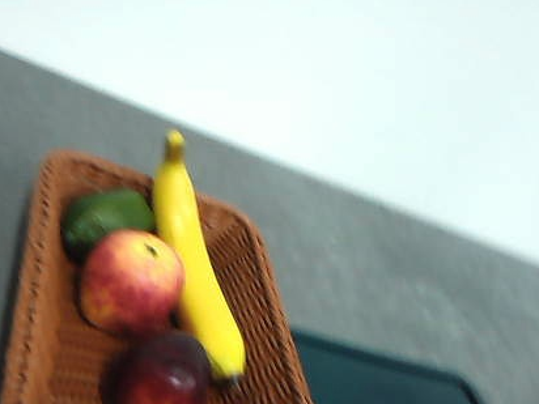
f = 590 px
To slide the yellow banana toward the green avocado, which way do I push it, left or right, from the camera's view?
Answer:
left
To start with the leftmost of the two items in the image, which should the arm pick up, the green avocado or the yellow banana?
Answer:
the green avocado
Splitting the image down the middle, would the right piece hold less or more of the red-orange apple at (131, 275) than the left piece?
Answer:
less
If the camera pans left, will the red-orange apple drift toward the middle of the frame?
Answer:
yes
